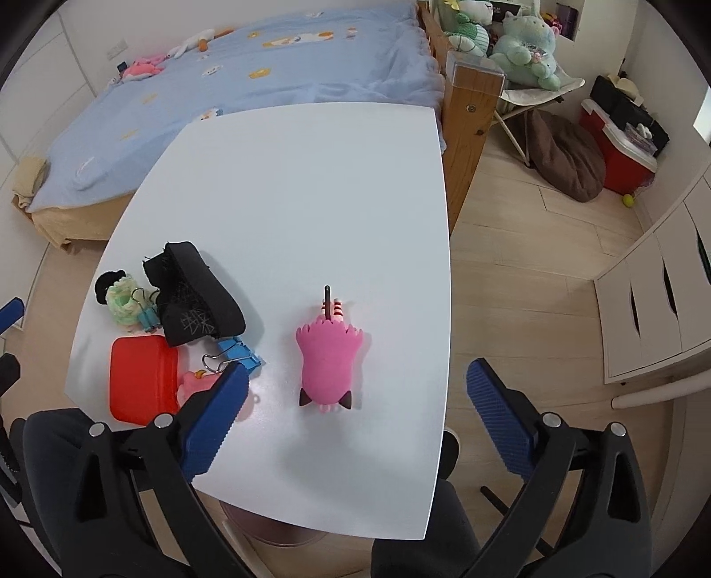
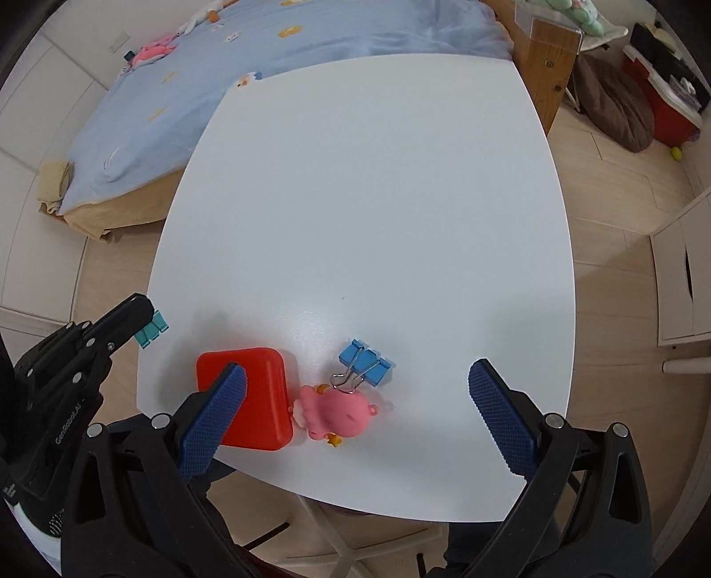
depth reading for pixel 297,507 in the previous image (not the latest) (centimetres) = 11.7
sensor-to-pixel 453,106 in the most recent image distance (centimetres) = 17.3
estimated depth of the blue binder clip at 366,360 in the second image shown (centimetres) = 14.2
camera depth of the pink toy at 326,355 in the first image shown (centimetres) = 13.8
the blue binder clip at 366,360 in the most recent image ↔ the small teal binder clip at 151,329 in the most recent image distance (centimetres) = 13.8
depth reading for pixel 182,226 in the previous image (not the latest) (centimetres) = 20.5
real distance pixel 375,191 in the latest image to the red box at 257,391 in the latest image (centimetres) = 14.3
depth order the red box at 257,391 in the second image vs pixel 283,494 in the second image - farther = pixel 283,494 in the second image
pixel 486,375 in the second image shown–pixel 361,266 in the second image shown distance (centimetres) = 9.5
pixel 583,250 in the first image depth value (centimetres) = 71.5
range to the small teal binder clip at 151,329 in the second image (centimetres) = 13.9
